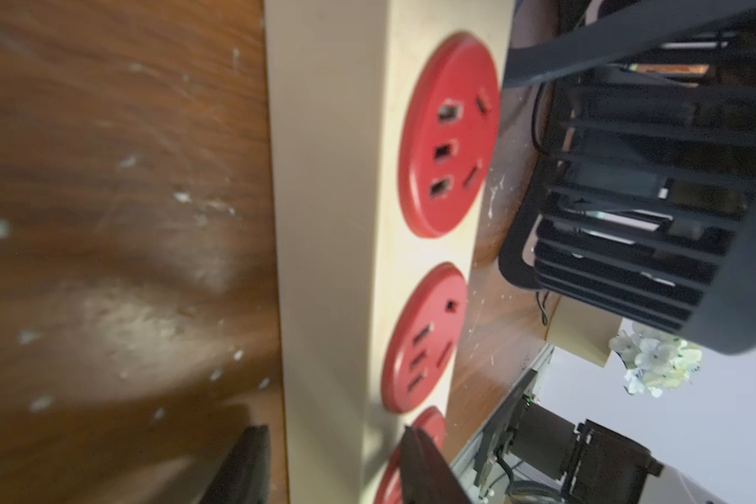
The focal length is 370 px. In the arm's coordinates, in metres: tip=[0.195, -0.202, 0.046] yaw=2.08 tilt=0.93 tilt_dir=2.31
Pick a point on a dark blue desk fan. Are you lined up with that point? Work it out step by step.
Dark blue desk fan: pixel (660, 208)
Going straight down, the gripper lands at: (331, 431)
Error right in the image ≈ 0.086 m
Error up in the image ≈ 0.046 m
Image right, in the arm's axes = (cos(yaw), sin(yaw)) = (cos(2.08), sin(2.08)) = (-0.487, 0.873)
Image up, in the arm's axes = (-sin(yaw), cos(yaw)) = (-0.873, -0.487)
Move = error right * image right + error up * image up = 0.086 * (-0.487, 0.873) + 0.046 * (-0.873, -0.487) = (-0.082, 0.053) m
Target = tip + move = (0.195, -0.202) + (-0.082, 0.053) = (0.113, -0.149) m
Length of the move = sqrt((-0.082)^2 + 0.053^2) = 0.098 m
Lined up (within 0.02 m)? 0.098 >= 0.02, so no
